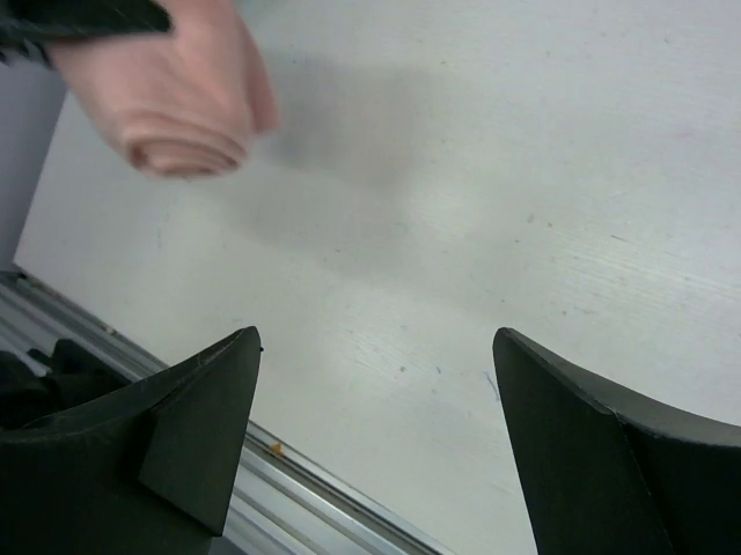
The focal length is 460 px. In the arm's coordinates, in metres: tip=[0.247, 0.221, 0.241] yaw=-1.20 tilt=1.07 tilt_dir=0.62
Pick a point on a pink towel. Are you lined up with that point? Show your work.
Pink towel: at (181, 101)
Going straight down, the gripper lands at: (497, 344)
Gap right in the picture ≈ -0.140 m
Gap up in the picture ≈ 0.137 m
Picture right, in the arm's axes = (cos(yaw), sin(yaw)) = (cos(-1.20), sin(-1.20)) = (0.362, -0.932)
Picture up, in the arm's axes = (-sin(yaw), cos(yaw)) = (0.932, 0.362)
Move = gap right × picture right + gap up × picture up = -0.140 × (0.362, -0.932) + 0.137 × (0.932, 0.362) = (0.077, 0.180) m
Goal = tip + move = (0.247, 0.221) + (0.077, 0.180) = (0.324, 0.401) m
Length of the move = √(0.077² + 0.180²) = 0.196 m
Lined up (within 0.02 m)? 0.196 ≥ 0.02, so no
